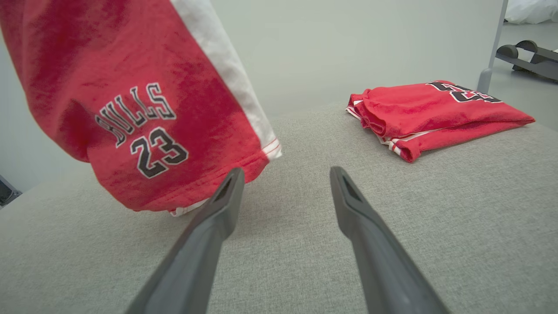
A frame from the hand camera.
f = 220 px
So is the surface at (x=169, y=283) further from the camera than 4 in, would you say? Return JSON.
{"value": false}

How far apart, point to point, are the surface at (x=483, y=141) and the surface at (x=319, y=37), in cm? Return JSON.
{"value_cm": 56.0}

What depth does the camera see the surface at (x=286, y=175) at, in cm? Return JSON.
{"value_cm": 28.7}

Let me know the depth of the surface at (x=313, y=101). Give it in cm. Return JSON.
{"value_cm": 78.8}

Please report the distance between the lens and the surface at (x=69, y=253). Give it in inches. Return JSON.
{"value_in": 10.4}

